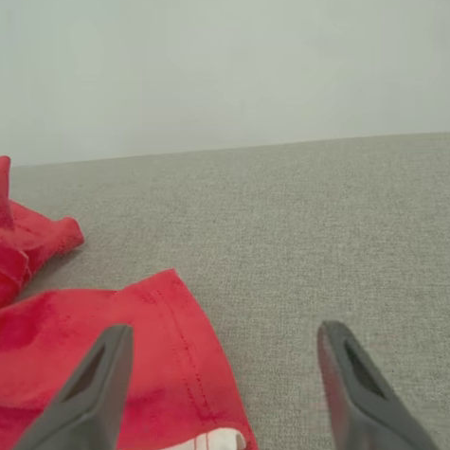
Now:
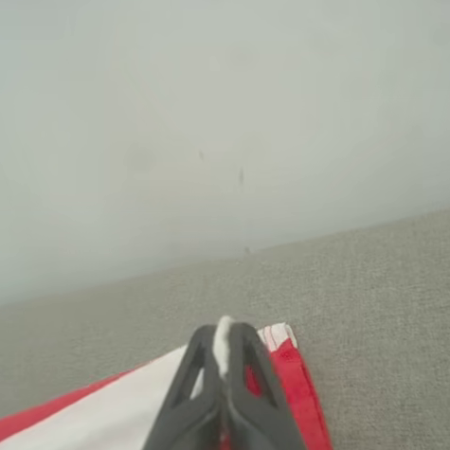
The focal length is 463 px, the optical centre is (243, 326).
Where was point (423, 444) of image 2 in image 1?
[405, 210]
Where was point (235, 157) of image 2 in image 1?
[247, 73]
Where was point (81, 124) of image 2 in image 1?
[116, 12]
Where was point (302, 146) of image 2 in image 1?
[305, 75]
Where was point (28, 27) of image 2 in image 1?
out of view
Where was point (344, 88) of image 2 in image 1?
[349, 31]
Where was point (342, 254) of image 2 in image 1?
[337, 138]
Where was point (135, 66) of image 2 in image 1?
out of view
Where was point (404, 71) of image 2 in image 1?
[398, 27]
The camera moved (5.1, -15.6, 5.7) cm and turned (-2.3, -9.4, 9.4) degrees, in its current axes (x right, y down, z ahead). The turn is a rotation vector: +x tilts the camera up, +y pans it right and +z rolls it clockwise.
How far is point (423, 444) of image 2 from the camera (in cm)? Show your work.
Same point in image 1: (405, 210)
Lens distortion: small
Without the rotation = (405, 210) rotated by (2.3, 9.4, -9.4) degrees = (473, 147)
Parallax in y = 147 - 444 = -297 px
Pixels from centre = 147 - 326 = -179 px
Depth = (focal length * move down - pixels from centre * move ahead) / parallax = (463 * (-15.6) - (-179) * 5.7) / (-297) = (-7222.8 - (-1020.3)) / (-297) = -6202.5 / (-297) = 20.9 cm
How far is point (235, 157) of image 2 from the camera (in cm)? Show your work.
Same point in image 1: (247, 73)
Lens distortion: small
Without the rotation = (247, 73) rotated by (2.3, 9.4, -9.4) degrees = (280, 43)
Parallax in y = 43 - 157 = -114 px
Pixels from centre = 43 - 326 = -283 px
Depth = (focal length * move down - pixels from centre * move ahead) / parallax = (463 * (-15.6) - (-283) * 5.7) / (-114) = (-7222.8 - (-1613.1)) / (-114) = -5609.7 / (-114) = 49.2 cm
